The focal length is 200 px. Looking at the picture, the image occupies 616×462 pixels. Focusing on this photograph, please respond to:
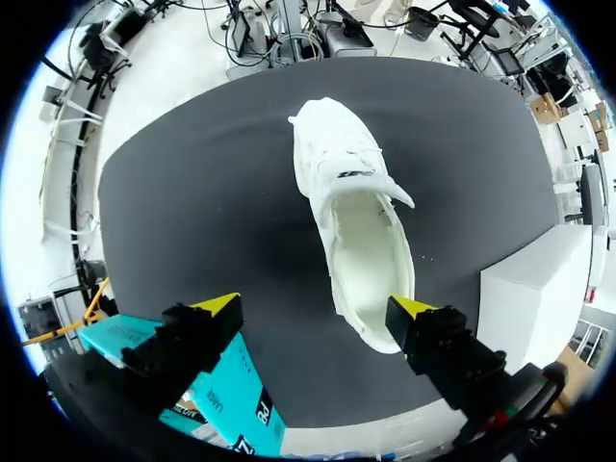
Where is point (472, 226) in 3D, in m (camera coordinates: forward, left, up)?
(0.251, -0.249, -0.004)

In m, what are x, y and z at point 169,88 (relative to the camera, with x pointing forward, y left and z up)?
(1.068, 1.216, 1.139)

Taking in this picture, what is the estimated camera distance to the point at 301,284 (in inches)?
10.38

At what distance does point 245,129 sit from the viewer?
0.264 meters

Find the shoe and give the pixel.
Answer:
(356, 221)

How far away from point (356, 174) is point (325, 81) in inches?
9.93

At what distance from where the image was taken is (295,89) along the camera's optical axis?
0.262 metres

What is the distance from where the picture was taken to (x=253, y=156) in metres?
0.264

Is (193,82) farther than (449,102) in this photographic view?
Yes

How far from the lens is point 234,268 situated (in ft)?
0.879

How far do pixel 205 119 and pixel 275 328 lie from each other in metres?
0.349

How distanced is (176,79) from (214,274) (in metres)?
1.827

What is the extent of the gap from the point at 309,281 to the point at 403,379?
262mm

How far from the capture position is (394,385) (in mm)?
257

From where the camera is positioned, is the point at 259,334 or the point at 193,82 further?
the point at 193,82

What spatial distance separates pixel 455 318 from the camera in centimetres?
6.5

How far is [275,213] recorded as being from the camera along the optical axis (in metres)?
0.264
